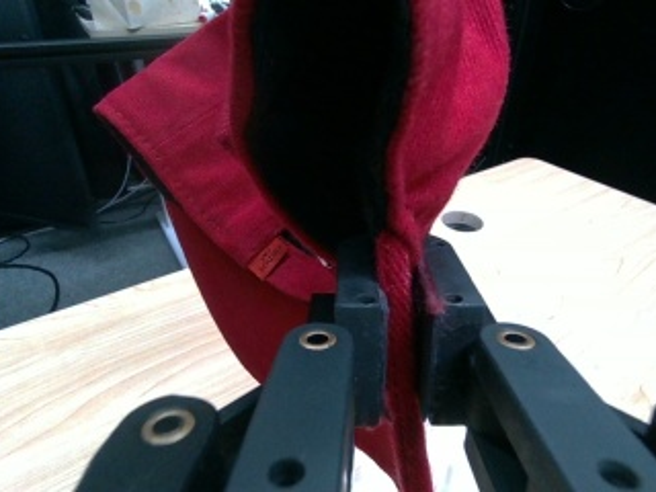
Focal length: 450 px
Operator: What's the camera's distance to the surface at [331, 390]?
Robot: Depth: 2.4 inches.
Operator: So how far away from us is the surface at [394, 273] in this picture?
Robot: Looks like 3.3 inches.
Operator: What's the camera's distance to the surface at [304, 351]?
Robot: It's roughly 2.7 inches from the lens.
